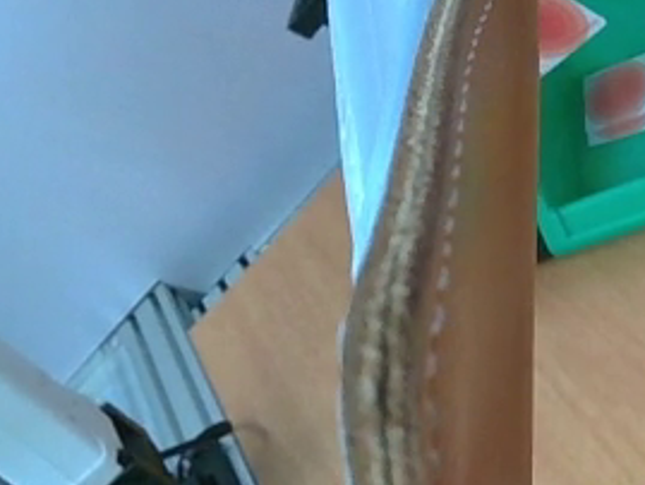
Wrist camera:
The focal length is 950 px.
- what depth is the surface at (300,205) at
A. 0.928 m B. 0.508 m
- A.
- Figure out whether the surface at (276,90) or the surface at (396,282) is nearer the camera.
A. the surface at (276,90) B. the surface at (396,282)
- B.
- What's the depth of the surface at (593,224) in this frame?
A. 0.282 m B. 0.140 m C. 0.566 m D. 1.135 m
- C.
- Estimate how far from the lens the surface at (324,428) is.
A. 0.688 m B. 1.127 m
- A.
- Would you say the surface at (20,248) lies more than 0.39 m from where the camera is?
A. No B. Yes
- B.
